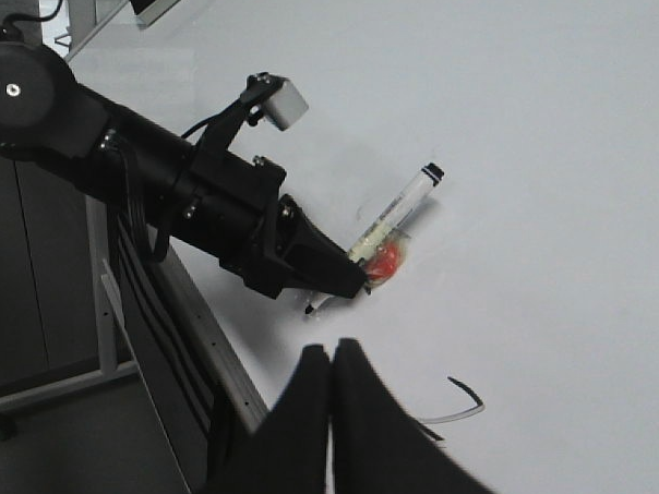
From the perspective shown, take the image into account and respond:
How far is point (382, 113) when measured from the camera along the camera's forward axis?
1.448ft

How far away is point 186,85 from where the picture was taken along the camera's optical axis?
0.617 m

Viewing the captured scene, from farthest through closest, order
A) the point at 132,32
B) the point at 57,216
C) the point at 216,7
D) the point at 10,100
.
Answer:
the point at 57,216 > the point at 132,32 > the point at 216,7 > the point at 10,100

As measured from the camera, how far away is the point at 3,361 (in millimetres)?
1125

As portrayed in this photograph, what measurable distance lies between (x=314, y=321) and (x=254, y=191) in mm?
120

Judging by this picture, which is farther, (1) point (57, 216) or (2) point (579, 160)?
(1) point (57, 216)

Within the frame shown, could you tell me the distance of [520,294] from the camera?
0.320m

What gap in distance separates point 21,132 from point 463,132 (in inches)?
11.05

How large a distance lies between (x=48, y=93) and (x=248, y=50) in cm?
35.0

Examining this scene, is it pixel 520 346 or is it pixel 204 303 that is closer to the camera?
pixel 520 346

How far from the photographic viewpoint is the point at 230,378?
398mm

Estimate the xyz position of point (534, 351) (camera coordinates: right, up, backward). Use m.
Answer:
(0.115, -0.059, -0.303)

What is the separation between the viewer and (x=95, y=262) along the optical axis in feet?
3.359

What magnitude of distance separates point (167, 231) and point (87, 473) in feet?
3.439

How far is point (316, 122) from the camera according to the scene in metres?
0.477

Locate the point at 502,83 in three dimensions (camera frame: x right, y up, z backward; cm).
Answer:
(12.7, 12.0, -39.0)

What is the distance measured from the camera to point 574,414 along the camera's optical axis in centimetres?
28.1

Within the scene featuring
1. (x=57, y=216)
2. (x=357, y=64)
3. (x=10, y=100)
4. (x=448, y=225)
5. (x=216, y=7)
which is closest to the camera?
(x=10, y=100)

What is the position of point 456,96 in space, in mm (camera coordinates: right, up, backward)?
(98, 116, -408)

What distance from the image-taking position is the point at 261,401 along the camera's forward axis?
382mm

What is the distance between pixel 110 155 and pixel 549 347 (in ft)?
0.867

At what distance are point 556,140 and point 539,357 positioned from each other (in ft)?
0.470
